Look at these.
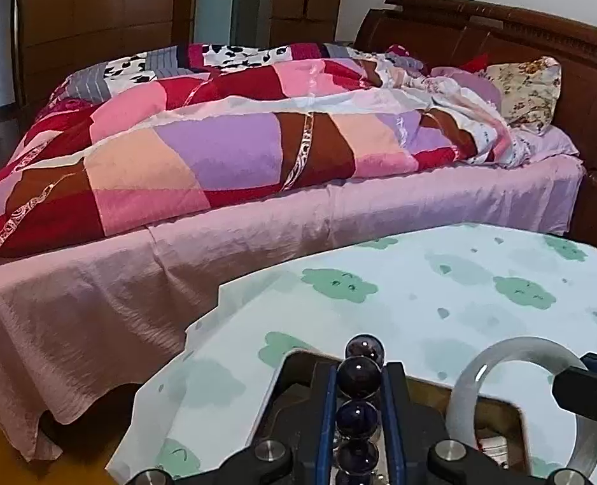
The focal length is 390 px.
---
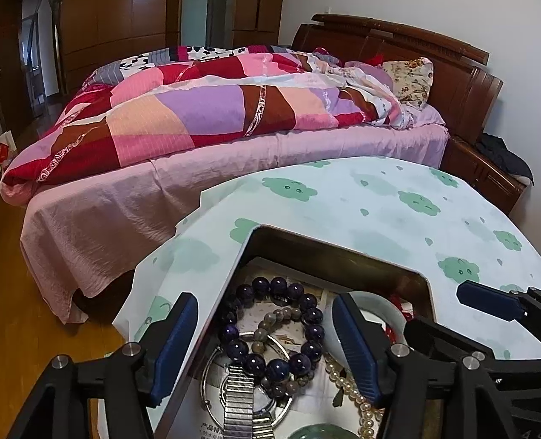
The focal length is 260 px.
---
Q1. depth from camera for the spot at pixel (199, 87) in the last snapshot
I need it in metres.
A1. 0.716 m

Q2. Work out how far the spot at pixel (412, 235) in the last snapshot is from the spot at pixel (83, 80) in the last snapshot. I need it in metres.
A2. 3.211 m

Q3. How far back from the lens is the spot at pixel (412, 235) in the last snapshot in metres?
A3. 0.281 m

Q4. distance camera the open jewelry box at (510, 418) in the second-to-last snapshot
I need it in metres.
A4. 0.193 m

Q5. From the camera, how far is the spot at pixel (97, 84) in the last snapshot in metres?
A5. 1.024 m

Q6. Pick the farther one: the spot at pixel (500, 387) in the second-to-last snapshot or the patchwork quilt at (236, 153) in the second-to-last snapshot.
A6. the patchwork quilt at (236, 153) in the second-to-last snapshot

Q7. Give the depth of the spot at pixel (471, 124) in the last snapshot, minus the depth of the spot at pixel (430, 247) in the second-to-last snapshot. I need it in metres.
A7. 0.717 m

